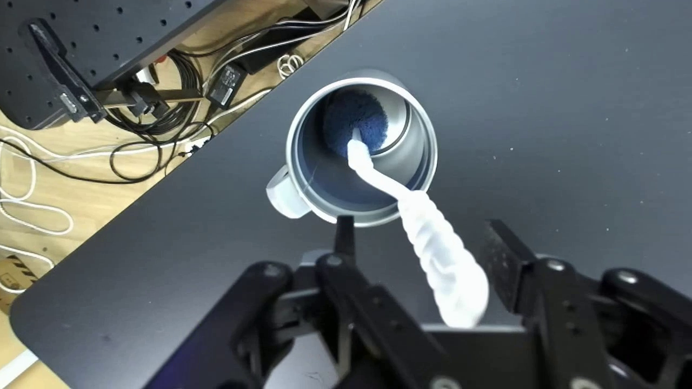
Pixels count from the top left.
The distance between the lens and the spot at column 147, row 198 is 0.490 metres.
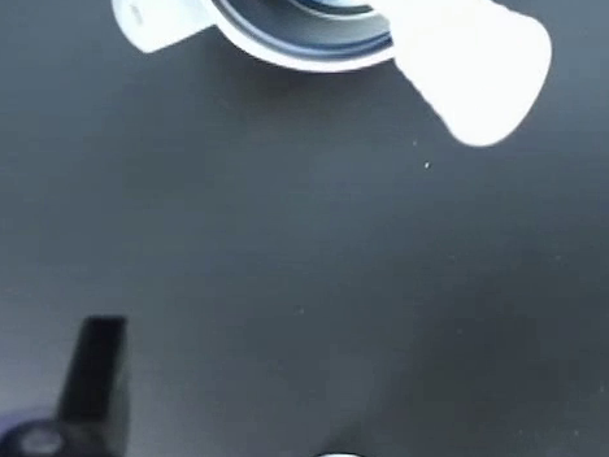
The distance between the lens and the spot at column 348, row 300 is 0.531 metres.
